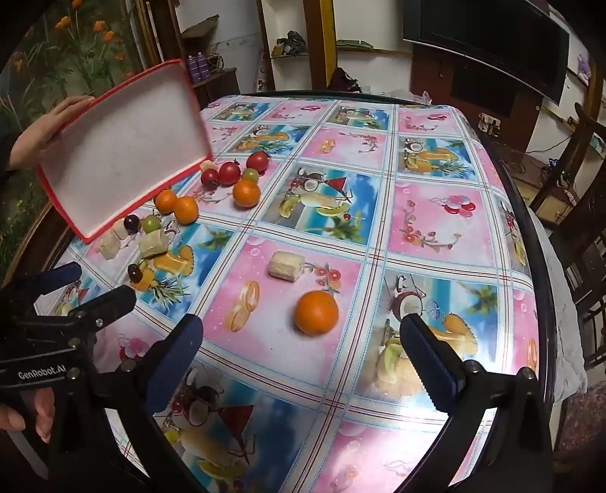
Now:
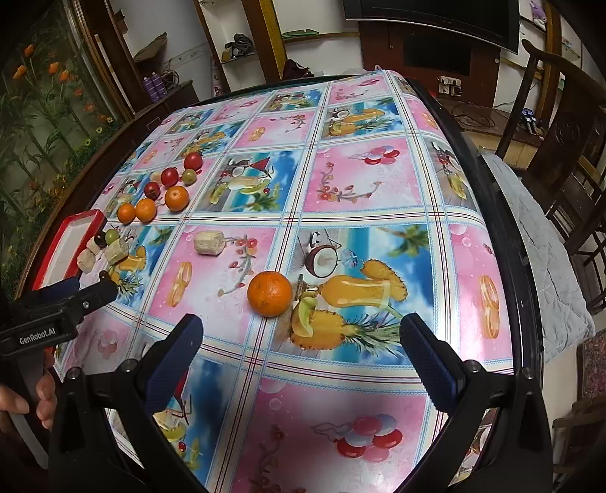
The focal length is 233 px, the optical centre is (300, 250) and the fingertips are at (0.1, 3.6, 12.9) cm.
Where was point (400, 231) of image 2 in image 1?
[476, 290]
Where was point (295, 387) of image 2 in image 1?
[375, 430]
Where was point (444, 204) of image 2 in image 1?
[511, 269]
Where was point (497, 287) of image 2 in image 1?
[537, 349]
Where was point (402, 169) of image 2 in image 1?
[479, 226]
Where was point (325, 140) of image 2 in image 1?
[402, 173]
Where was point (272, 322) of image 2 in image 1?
[357, 366]
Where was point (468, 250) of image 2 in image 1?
[523, 315]
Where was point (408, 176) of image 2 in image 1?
[484, 235]
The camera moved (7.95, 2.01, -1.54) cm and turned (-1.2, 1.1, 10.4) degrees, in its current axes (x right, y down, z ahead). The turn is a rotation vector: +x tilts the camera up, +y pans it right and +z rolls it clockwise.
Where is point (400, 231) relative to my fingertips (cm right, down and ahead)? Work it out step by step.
In image 1: (476, 290)
Lens distortion: too large to triangulate
Depth ≈ 19.2 cm
Right of the camera ≈ 8.8 cm
Down from the camera ≈ -1.6 cm
From the fingertips = (right, down, depth) - fingertips = (8.8, -1.6, 19.2) - (0.1, 3.6, 12.9) = (8.7, -5.2, 6.3) cm
If I closed now, would that point be between the fingertips? no
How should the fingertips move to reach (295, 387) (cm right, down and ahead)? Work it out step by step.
In image 1: (375, 430)
Lens distortion: too large to triangulate
Depth ≈ 14.7 cm
Right of the camera ≈ -0.3 cm
Down from the camera ≈ 9.9 cm
From the fingertips = (right, down, depth) - fingertips = (-0.3, 9.9, 14.7) - (0.1, 3.6, 12.9) = (-0.4, 6.3, 1.8) cm
If I closed now, would that point be between the fingertips? no
